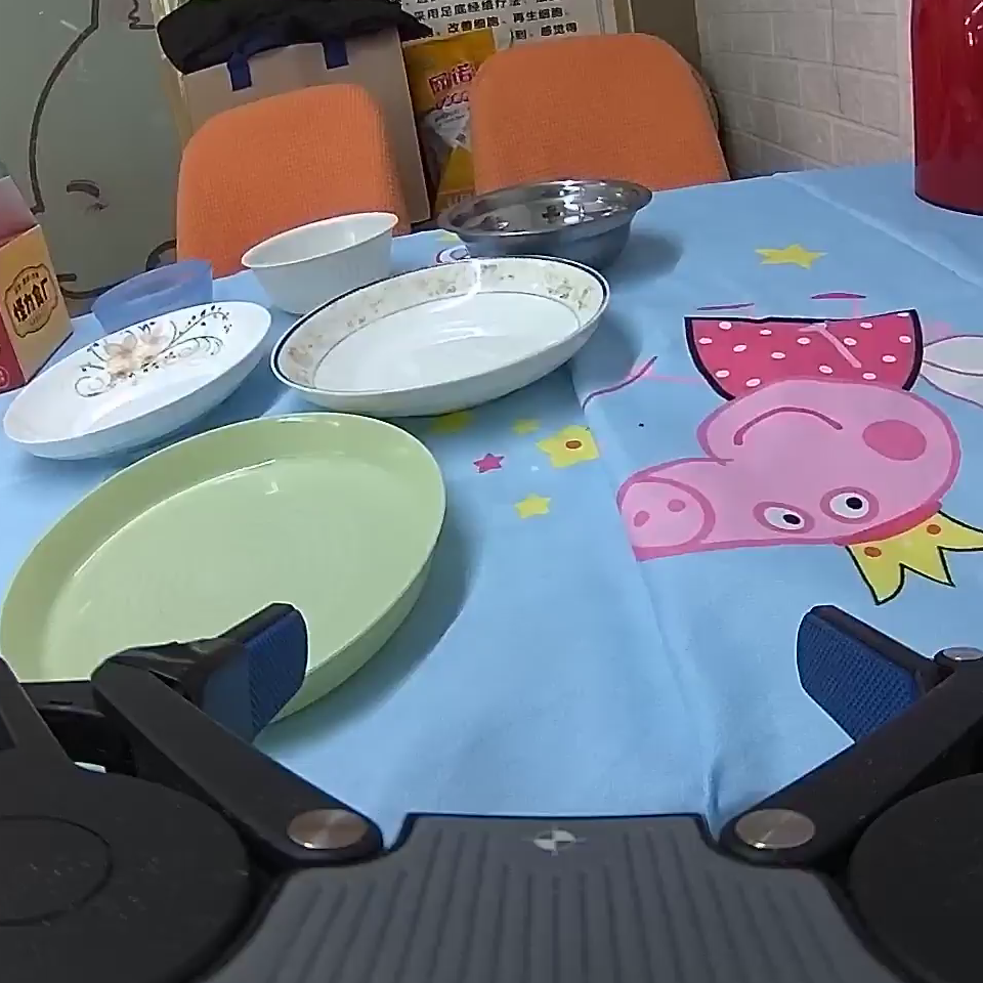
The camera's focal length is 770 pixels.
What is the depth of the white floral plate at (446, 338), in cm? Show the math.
Physical size ≈ 17.2 cm
Edge pixels: (275, 372), (605, 305)
Apparent size = √((605 - 275)² + (372 - 305)²) = 337 px
Depth = focal length × physical size / apparent size = 770 × 17.2 / 337 = 39.3 cm
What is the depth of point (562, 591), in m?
0.24
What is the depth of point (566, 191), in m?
0.55
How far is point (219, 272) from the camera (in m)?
1.05
